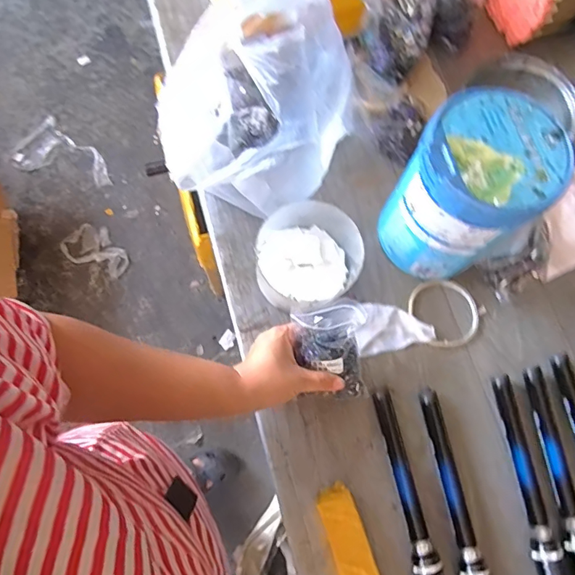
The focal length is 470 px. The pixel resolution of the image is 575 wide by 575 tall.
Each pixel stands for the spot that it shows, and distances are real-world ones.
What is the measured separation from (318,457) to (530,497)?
22.1 centimetres

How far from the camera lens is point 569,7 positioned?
647 mm

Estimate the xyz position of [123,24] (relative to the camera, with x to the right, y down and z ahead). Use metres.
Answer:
(-0.592, -0.947, 1.651)

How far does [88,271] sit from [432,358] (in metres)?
1.11

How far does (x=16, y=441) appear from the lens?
6.94 inches

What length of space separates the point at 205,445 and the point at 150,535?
937 mm

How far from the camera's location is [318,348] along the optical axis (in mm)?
470

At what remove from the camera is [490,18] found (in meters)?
0.67

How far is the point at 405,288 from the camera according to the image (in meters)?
0.58

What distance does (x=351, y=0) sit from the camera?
1.954 ft

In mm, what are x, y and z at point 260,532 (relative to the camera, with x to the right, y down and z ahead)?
(-50, 453, 856)

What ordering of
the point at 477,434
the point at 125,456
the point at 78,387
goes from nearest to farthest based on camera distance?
the point at 78,387 → the point at 125,456 → the point at 477,434

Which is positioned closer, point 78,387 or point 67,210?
point 78,387

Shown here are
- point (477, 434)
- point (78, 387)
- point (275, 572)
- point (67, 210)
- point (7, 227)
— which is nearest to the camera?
point (78, 387)

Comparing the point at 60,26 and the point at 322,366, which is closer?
the point at 322,366

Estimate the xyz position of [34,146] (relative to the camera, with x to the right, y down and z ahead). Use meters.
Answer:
(-0.798, -0.445, 1.435)

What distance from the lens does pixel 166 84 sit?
1.867ft

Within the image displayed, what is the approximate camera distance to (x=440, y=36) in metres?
0.66

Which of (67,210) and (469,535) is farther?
(67,210)

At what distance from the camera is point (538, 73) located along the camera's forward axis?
61.8 centimetres

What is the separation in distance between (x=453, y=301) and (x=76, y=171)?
1.27 meters

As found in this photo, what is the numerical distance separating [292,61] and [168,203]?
41.93 inches

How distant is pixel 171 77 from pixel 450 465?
1.810 ft
